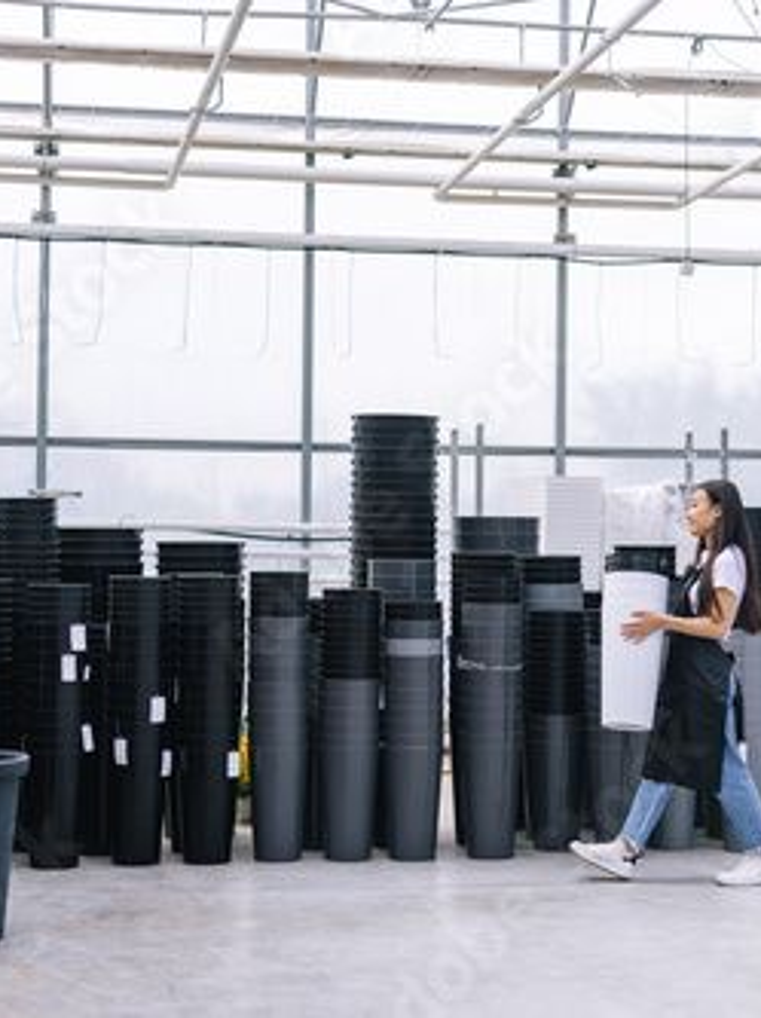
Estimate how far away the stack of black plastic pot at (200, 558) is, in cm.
666.8
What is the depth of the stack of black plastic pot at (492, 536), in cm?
718.9
